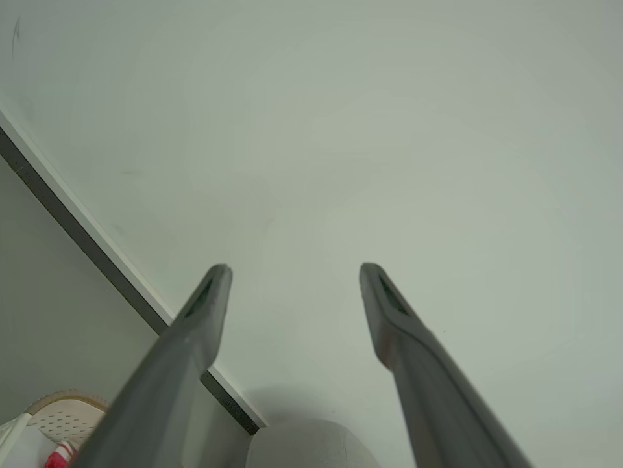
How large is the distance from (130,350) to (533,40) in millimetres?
890

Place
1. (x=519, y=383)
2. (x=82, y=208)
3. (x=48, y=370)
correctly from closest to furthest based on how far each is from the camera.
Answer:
(x=48, y=370), (x=82, y=208), (x=519, y=383)

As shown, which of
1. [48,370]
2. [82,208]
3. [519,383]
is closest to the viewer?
[48,370]

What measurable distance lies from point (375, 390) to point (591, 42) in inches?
31.26

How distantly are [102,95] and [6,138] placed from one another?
20.1cm

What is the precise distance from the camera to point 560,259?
0.643m

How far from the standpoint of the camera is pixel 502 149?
55.3 cm

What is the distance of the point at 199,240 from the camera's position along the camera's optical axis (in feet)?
1.993

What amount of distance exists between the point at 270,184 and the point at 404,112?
24.9cm

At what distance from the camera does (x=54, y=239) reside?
0.559m

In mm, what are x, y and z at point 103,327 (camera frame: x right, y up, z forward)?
(-409, -183, 577)

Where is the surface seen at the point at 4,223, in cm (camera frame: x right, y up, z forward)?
(-51.9, 1.9, 47.9)

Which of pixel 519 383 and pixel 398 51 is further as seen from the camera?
pixel 519 383

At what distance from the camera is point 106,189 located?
55.8cm

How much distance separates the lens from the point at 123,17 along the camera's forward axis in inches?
17.67

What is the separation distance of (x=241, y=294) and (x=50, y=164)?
17.01 inches

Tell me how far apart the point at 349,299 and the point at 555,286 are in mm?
423

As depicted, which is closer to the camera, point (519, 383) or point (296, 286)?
point (296, 286)

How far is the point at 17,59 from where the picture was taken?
18.12 inches

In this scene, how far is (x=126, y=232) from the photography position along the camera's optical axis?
595 mm

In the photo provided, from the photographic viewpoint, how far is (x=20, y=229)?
503 mm

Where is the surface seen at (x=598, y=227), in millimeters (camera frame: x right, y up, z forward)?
(537, 11, 613)

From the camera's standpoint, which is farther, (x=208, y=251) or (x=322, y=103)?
(x=208, y=251)
